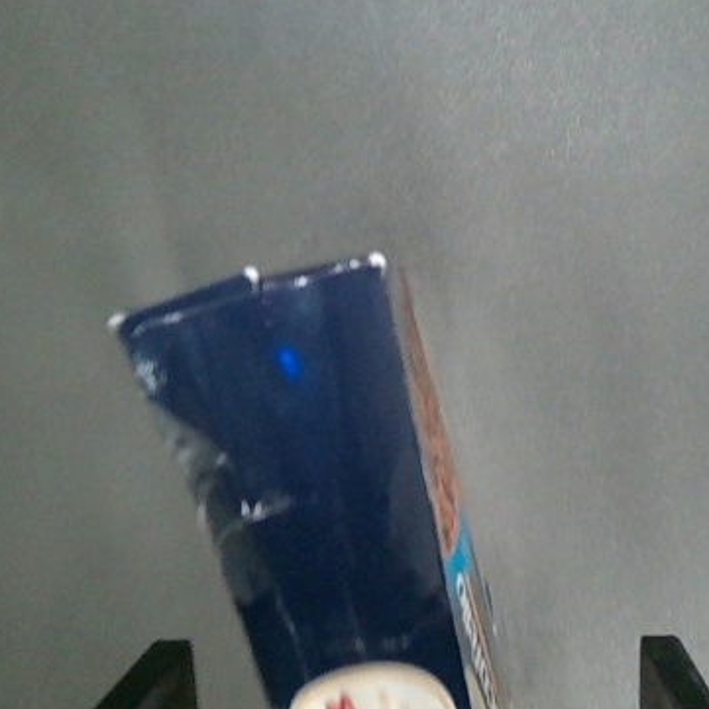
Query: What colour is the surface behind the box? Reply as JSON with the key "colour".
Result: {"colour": "grey"}
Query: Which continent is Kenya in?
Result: Africa
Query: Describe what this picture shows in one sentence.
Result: A dark blue food box with a crumpled side lies on a plain grey surface, with two dark gripper tips visible at the bottom edge.
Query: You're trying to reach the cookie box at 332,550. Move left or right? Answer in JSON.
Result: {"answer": "left"}
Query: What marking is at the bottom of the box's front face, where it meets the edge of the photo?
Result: A cream rounded shape with red on it
